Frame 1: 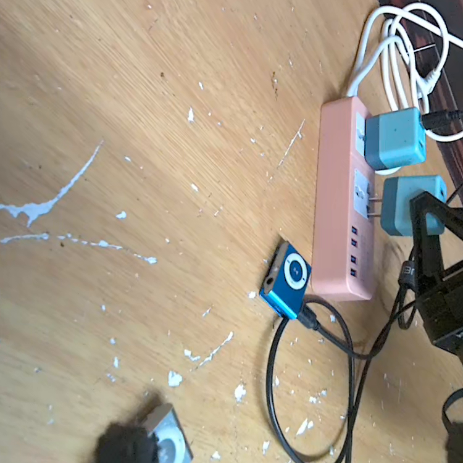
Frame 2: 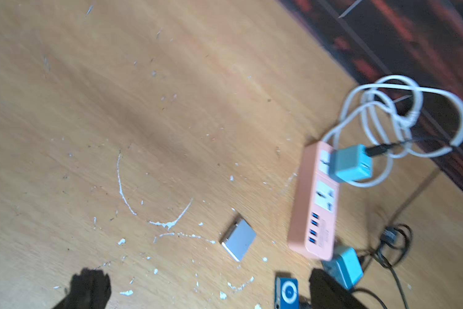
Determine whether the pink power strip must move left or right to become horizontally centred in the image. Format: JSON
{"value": "left"}
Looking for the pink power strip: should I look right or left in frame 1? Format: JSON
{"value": "right"}
